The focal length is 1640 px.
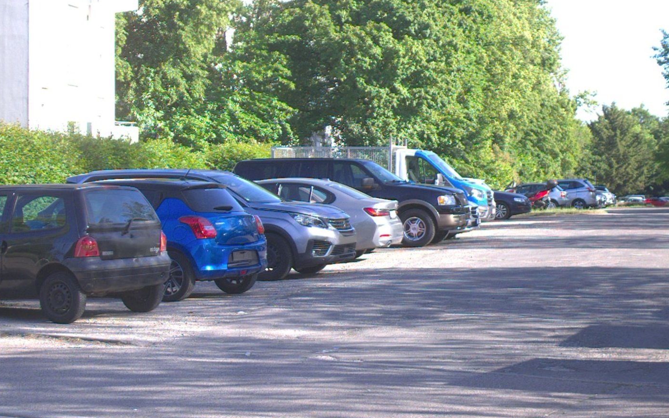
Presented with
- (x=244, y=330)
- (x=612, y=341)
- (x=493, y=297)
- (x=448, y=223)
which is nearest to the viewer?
(x=612, y=341)

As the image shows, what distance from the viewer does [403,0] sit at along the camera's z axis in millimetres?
76285

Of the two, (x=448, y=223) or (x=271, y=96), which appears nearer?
(x=448, y=223)

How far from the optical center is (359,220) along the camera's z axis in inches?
955

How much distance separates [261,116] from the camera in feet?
239

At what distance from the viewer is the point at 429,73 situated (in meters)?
76.5

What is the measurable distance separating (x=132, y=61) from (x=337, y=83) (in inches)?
483

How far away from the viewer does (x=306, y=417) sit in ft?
36.6

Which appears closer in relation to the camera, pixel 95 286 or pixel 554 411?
pixel 554 411

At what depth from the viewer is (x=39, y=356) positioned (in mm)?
14330

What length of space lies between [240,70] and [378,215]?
47.7m

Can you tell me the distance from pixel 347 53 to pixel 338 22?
1.50 m

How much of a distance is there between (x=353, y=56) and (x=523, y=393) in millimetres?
64070

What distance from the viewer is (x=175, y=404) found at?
11794 mm

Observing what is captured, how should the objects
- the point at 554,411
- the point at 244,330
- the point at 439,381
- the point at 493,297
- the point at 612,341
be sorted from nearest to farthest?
the point at 554,411 < the point at 439,381 < the point at 612,341 < the point at 244,330 < the point at 493,297

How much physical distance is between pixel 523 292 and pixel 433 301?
168 cm

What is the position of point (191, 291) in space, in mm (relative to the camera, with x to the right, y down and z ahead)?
(-1702, 975, 19543)

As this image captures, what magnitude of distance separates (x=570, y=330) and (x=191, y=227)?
18.6ft

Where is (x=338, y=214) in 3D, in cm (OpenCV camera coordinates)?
(6, 7, 2374)

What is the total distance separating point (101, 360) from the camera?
46.1 feet

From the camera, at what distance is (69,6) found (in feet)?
179

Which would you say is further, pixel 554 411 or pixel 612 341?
pixel 612 341

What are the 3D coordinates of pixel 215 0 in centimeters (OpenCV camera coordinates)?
(-517, -900, 7102)
